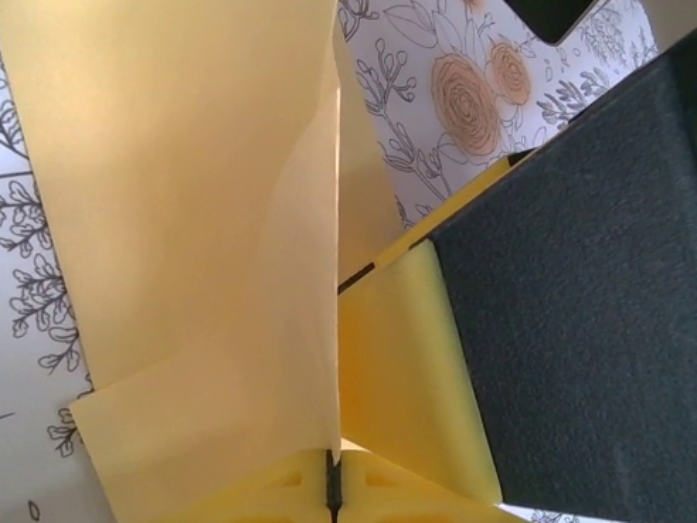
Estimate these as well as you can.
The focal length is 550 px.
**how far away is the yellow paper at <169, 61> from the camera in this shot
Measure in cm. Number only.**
11.8

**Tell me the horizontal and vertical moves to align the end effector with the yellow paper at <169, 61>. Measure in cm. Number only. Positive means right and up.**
-3.5, 6.1

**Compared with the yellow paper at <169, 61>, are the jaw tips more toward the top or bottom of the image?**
bottom

